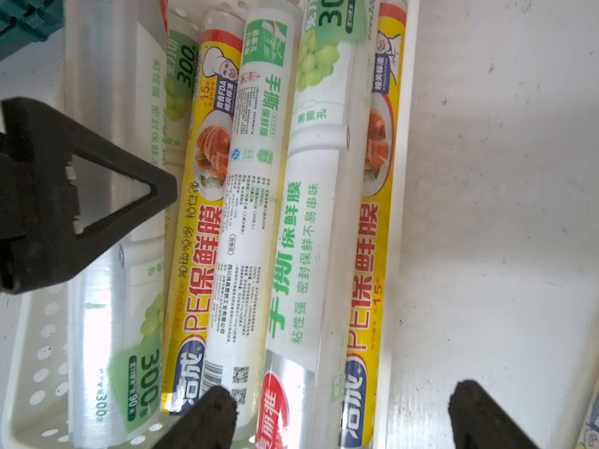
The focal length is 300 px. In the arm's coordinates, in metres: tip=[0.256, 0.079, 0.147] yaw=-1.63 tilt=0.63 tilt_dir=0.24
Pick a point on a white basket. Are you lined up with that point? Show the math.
White basket: pixel (34, 428)
Where the gripper would land if it went straight down: (367, 341)
Error right in the image ≈ -0.234 m
Error up in the image ≈ -0.063 m
Image right, in the arm's axes = (cos(yaw), sin(yaw)) = (cos(-1.63), sin(-1.63)) = (-0.059, -0.998)
Image up, in the arm's axes = (-sin(yaw), cos(yaw)) = (0.998, -0.059)
Move = error right × image right + error up × image up = -0.234 × (-0.059, -0.998) + (-0.063) × (0.998, -0.059) = (-0.049, 0.237) m
Goal = tip + move = (0.256, 0.079) + (-0.049, 0.237) = (0.207, 0.316) m
Length of the move = √((-0.049)² + 0.237²) = 0.242 m
Lined up (within 0.02 m)? 0.242 ≥ 0.02, so no
